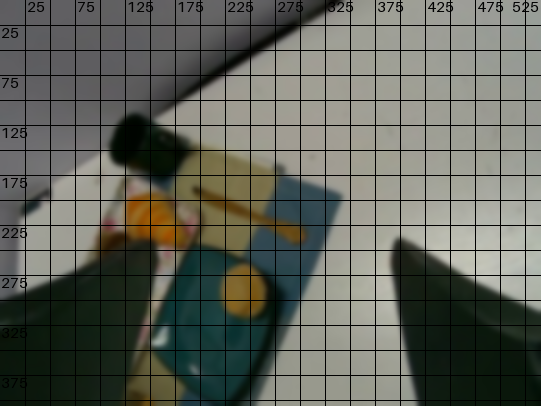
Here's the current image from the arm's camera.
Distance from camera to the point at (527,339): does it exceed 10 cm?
No.

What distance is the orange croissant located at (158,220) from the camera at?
69.8 cm.

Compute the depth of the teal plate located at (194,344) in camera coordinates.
62.8 cm.

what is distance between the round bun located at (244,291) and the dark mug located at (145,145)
29.0 cm.

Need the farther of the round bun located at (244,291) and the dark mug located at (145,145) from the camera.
The dark mug.

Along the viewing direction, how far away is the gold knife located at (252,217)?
64.5 cm.

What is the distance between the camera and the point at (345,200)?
57.3 cm.

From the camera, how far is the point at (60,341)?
9.2 cm.

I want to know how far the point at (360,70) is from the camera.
61.1 cm.

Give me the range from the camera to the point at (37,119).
80.3 cm.

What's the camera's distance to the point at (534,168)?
45.7 cm.

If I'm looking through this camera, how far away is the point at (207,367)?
60.4 cm.

